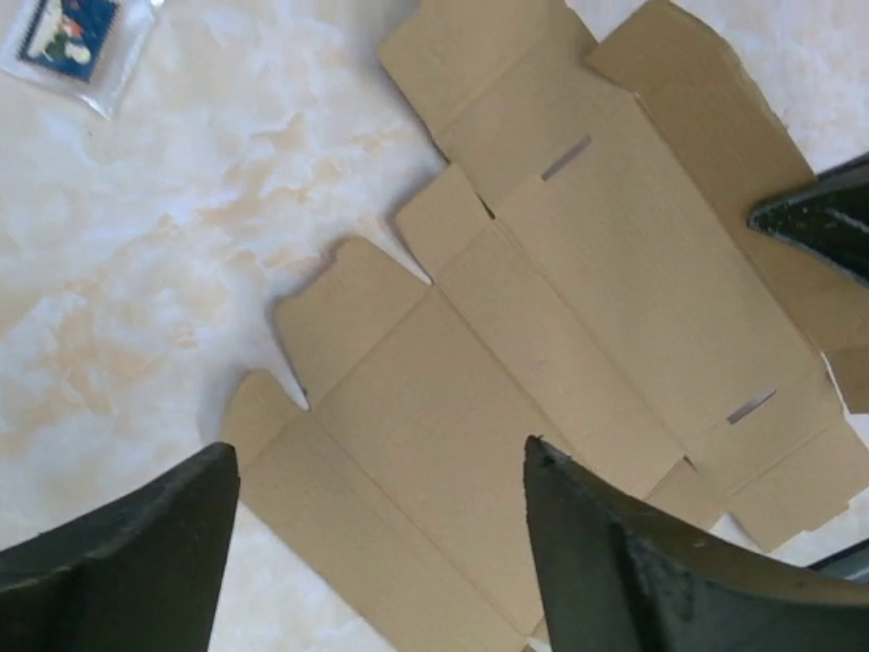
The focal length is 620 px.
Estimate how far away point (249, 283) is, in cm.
27.9
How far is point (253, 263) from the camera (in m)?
0.280
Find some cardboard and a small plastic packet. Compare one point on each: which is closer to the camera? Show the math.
Cardboard: at (608, 315), depth ≈ 33.7 cm
Small plastic packet: at (77, 47), depth ≈ 24.8 cm
Compare the depths: 24.8 < 33.7
Answer: small plastic packet
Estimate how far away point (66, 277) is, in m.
0.251
